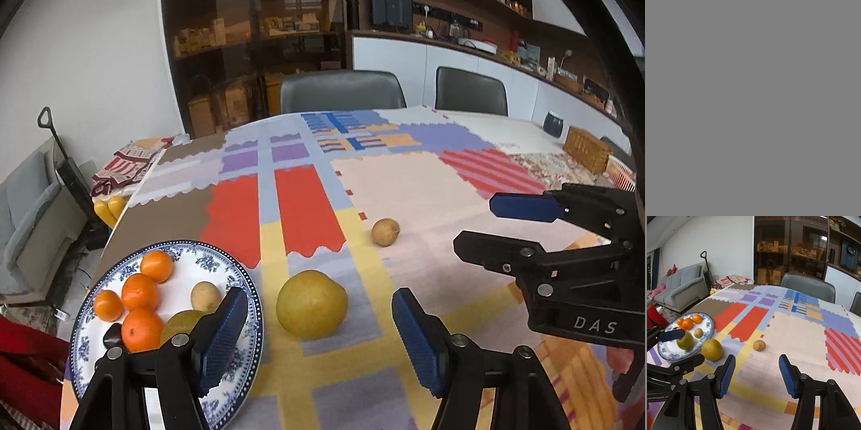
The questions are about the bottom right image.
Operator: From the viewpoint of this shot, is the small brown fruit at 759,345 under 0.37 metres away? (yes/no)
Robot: Yes.
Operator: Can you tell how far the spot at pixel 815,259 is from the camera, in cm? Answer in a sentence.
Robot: The estimated depth of the spot at pixel 815,259 from the camera is 79.9 centimetres.
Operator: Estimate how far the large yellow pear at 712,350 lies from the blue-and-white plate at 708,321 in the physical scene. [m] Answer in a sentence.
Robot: The straight-line distance between the blue-and-white plate at 708,321 and the large yellow pear at 712,350 is 0.149 metres.
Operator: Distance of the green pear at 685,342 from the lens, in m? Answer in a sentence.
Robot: The estimated depth of the green pear at 685,342 from the camera is 0.199 metres.
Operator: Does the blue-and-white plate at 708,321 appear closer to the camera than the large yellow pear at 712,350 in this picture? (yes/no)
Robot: No.
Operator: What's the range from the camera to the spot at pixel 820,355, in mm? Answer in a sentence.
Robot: The z-distance from the camera to the spot at pixel 820,355 is 208 millimetres.
